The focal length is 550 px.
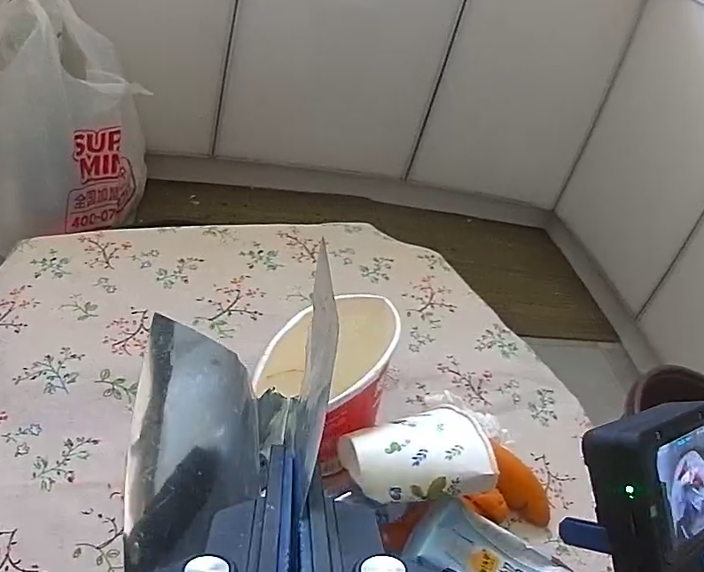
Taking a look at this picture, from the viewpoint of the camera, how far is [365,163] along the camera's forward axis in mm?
1134

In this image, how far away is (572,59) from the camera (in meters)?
1.039

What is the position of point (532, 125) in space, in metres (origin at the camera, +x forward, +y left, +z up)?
(1.134, -0.404, 0.358)

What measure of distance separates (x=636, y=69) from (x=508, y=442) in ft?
3.232

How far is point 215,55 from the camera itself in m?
0.905

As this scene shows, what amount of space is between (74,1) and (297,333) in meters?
0.801

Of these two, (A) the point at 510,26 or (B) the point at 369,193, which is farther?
(B) the point at 369,193

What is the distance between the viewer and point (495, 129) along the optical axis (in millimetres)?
1126

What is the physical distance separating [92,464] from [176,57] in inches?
31.18

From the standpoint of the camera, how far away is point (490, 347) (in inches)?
20.92

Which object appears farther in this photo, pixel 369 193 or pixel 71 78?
pixel 369 193

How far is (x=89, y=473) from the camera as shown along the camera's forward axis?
1.036ft

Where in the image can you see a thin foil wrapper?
(190, 435)

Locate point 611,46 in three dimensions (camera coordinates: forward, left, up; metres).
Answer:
(1.027, -0.579, 0.531)

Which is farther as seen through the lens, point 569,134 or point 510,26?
point 569,134

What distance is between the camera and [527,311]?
1.078 m

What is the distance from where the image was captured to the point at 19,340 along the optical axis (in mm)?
382

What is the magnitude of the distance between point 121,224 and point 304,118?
0.406 meters
